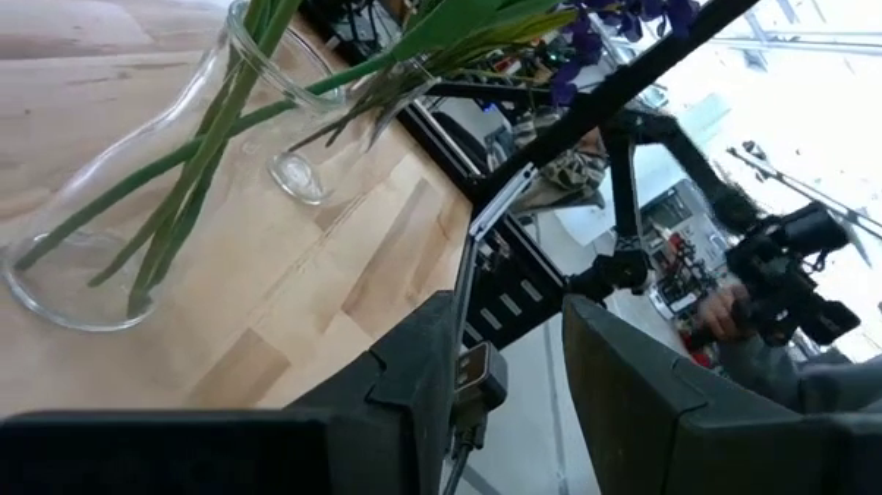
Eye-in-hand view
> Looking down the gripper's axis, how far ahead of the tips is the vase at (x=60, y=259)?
7.3 cm or so.
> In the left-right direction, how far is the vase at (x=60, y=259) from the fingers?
Something like 17.3 cm left.
